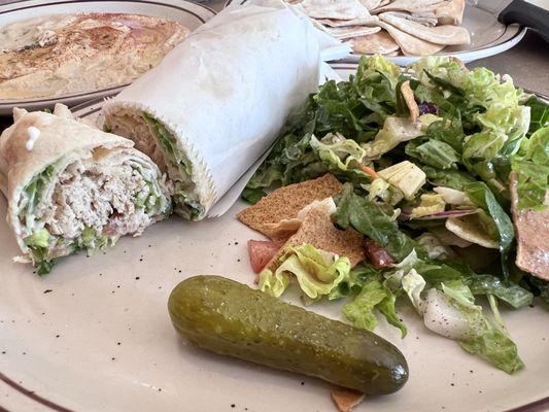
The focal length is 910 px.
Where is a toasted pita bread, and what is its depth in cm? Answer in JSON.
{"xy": [287, 202], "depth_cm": 46.2}
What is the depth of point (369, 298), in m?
0.403
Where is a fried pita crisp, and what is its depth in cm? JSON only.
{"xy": [530, 235], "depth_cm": 40.6}
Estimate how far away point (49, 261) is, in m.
0.431
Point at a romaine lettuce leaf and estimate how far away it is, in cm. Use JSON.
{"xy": [496, 215], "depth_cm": 41.1}
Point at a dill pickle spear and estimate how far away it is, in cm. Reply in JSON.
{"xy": [283, 336], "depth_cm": 36.3}
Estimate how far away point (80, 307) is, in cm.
41.1
